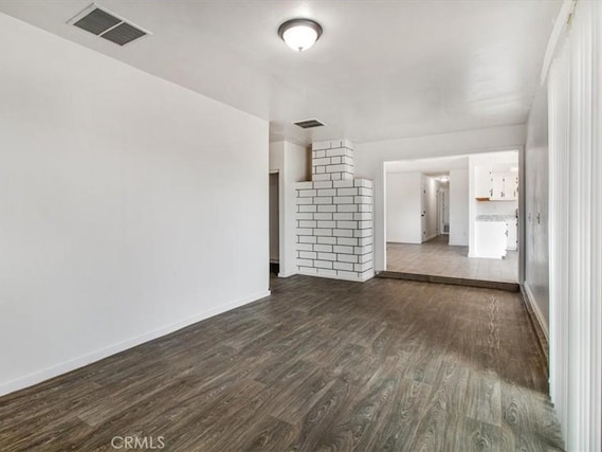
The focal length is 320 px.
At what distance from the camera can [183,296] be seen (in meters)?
3.40

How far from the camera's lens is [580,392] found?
1.42m

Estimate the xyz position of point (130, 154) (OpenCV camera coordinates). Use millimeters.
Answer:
(-1551, -654, 2870)

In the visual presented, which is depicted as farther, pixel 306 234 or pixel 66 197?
pixel 306 234

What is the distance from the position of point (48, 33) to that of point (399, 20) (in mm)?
2532

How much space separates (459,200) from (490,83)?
7.37 meters

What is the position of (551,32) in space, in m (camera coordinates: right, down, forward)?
(1.79, -1.39, 2.28)

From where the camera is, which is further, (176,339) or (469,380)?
(176,339)

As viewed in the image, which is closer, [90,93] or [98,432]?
[98,432]

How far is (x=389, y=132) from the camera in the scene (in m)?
5.23

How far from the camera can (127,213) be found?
2.86 meters

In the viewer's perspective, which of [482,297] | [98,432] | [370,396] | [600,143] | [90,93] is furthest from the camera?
[482,297]

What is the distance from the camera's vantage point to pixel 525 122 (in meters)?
4.62

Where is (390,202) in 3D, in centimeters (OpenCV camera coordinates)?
(314, -81, 1109)

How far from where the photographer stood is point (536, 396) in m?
2.11

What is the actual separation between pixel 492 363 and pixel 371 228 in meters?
3.44

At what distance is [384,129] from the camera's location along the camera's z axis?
16.5 feet

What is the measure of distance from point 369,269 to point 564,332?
3.99 m

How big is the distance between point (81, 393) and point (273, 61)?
294 cm

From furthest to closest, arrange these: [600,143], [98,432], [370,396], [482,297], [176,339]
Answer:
[482,297]
[176,339]
[370,396]
[98,432]
[600,143]

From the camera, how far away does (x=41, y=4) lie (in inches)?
79.4

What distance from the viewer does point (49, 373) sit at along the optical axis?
2329 millimetres

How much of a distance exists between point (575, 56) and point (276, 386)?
2549 millimetres
